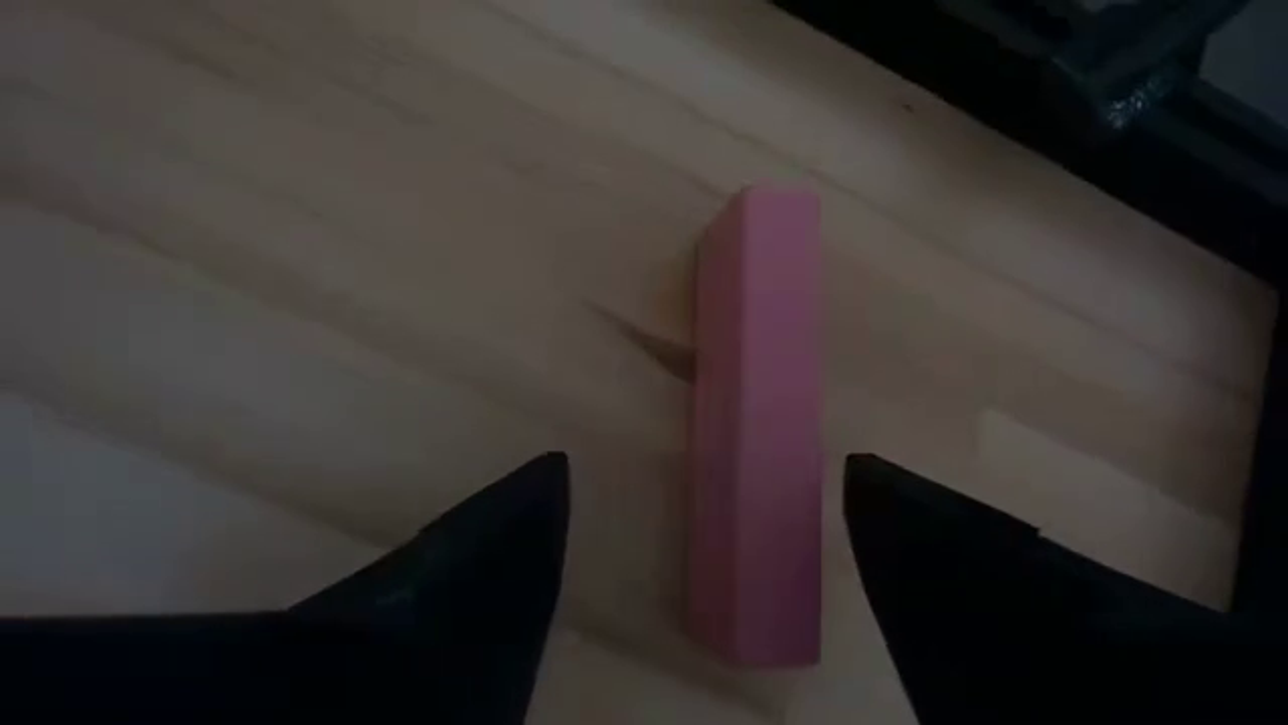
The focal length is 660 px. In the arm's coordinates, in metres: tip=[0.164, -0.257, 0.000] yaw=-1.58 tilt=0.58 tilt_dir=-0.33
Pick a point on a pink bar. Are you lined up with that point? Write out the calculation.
Pink bar: at (759, 425)
Where the gripper would land: (714, 476)
Gap right in the image ≈ 0.005 m
Gap up in the image ≈ 0.008 m
Image right, in the arm's axes = (cos(yaw), sin(yaw)) = (cos(-1.58), sin(-1.58)) = (-0.009, -1.000)
Image up, in the arm's axes = (-sin(yaw), cos(yaw)) = (1.000, -0.009)
Move = gap right × image right + gap up × image up = 0.005 × (-0.009, -1.000) + 0.008 × (1.000, -0.009) = (0.008, -0.005) m
Target = tip + move = (0.164, -0.257) + (0.008, -0.005) = (0.172, -0.262) m
Length of the move = √(0.008² + (-0.005)²) = 0.009 m
Lined up (within 0.02 m)? 0.009 < 0.02, so yes
